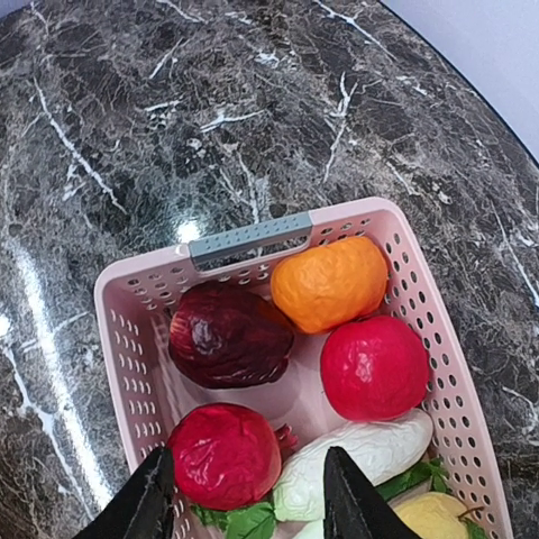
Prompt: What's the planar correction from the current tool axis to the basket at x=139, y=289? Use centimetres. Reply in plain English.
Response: To line the gripper up with the basket at x=139, y=289 in its own frame, it should move 7.4 cm left and 3.3 cm down.

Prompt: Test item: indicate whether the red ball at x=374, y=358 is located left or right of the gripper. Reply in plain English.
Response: In the photo, the red ball at x=374, y=358 is found to the right of the gripper.

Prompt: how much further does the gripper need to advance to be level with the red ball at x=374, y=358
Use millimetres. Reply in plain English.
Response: The red ball at x=374, y=358 lies ahead of the gripper tips, along the gripper axis, by 115 mm.

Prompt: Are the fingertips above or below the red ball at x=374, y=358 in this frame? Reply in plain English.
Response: In the frame, the fingertips are below the red ball at x=374, y=358.

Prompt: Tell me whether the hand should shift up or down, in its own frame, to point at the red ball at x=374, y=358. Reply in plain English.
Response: In the gripper's own frame, the vertical direction toward the red ball at x=374, y=358 is down.

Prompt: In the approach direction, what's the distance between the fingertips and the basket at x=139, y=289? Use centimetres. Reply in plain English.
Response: The forward offset of the basket at x=139, y=289 from the gripper's fingertips along the gripper's axis is 16.0 cm.

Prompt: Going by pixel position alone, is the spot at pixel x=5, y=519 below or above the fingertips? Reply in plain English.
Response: The spot at pixel x=5, y=519 appears below the fingertips in the picture.

